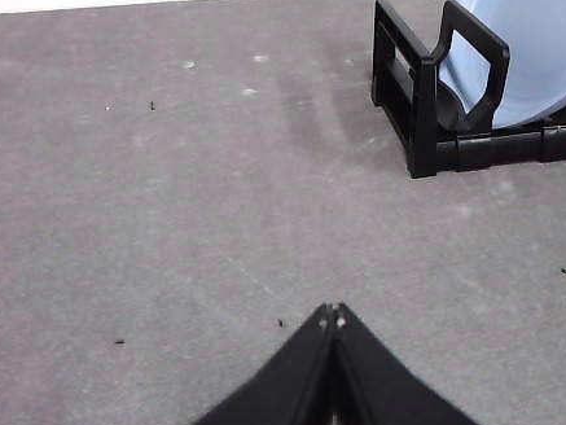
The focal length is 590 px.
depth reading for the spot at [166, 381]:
252 mm
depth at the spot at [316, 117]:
439 mm
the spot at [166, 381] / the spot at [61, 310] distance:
72 mm
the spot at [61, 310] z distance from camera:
290 mm
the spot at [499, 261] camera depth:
297 mm
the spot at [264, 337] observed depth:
267 mm
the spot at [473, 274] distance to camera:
290 mm
